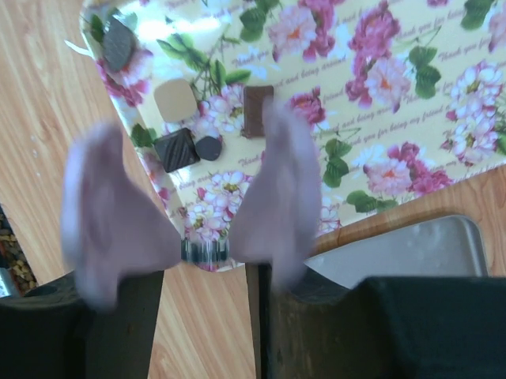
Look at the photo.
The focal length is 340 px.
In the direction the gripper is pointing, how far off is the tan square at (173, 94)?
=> About 11.5 cm, forward only.
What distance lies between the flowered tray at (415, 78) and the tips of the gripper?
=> I'd put it at 19.3 cm.
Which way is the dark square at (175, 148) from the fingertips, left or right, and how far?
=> For the dark square at (175, 148): 2.4 cm left.
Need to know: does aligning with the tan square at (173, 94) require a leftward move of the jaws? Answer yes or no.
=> yes
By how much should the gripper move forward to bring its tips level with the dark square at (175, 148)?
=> 9.0 cm in the pointing direction.
